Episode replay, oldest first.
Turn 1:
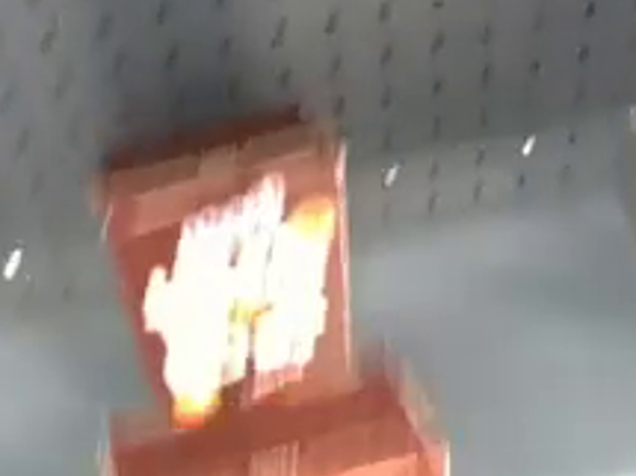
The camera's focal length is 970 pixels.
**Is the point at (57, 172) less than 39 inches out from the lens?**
Yes

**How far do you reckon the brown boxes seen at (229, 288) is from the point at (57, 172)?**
4.2 inches

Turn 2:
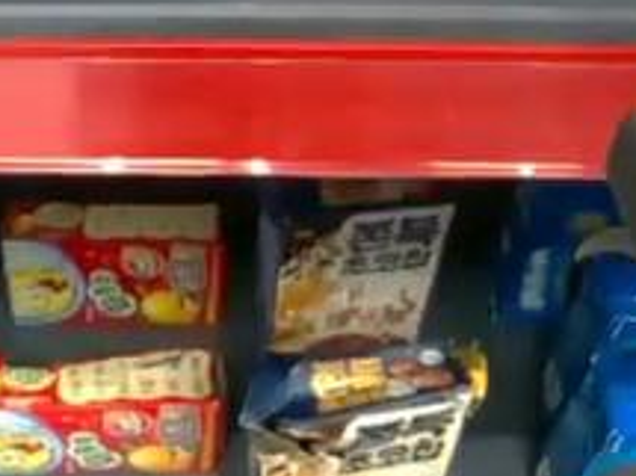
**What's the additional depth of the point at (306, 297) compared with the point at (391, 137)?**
12.9 inches

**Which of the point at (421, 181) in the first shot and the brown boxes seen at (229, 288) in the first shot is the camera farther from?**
The point at (421, 181) in the first shot

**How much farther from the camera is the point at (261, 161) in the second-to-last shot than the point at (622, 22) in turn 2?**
4.3 inches

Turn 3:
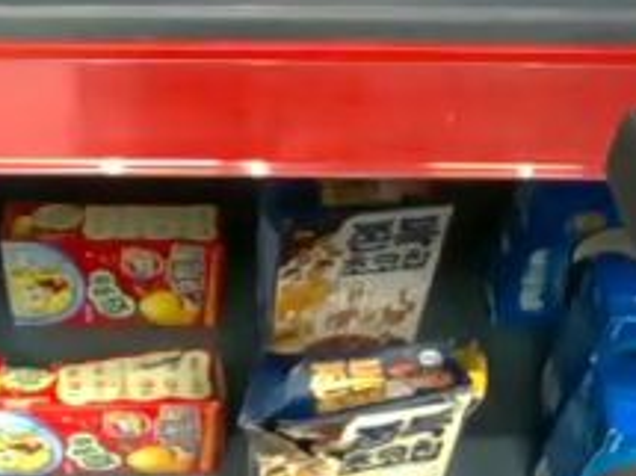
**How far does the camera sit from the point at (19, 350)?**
26.1 inches

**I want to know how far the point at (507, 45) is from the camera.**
11.7 inches

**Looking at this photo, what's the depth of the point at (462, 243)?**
30.5 inches

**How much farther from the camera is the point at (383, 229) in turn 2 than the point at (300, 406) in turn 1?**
11.8 inches

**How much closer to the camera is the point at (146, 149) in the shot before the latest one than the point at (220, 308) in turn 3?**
15.7 inches

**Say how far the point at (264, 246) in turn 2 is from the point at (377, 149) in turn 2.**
13.1 inches

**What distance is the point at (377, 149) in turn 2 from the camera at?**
12.0 inches

